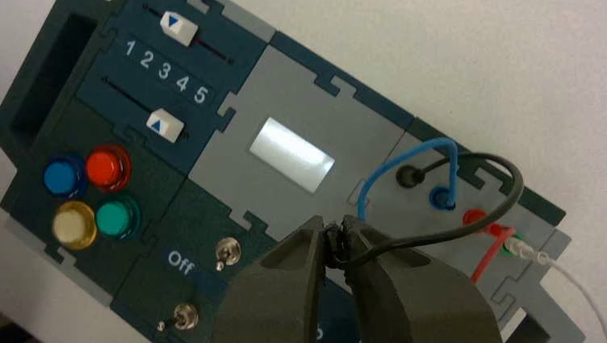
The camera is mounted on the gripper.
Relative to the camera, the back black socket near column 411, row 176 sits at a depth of 195 millimeters.
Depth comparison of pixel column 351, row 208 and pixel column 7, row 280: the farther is pixel column 7, row 280.
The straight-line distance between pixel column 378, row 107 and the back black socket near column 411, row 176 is 44 millimeters.
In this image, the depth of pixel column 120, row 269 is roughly 237 millimeters.
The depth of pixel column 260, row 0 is 300 millimeters.
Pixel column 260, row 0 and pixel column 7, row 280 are 377 millimeters apart.
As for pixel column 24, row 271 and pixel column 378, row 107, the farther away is pixel column 24, row 271.
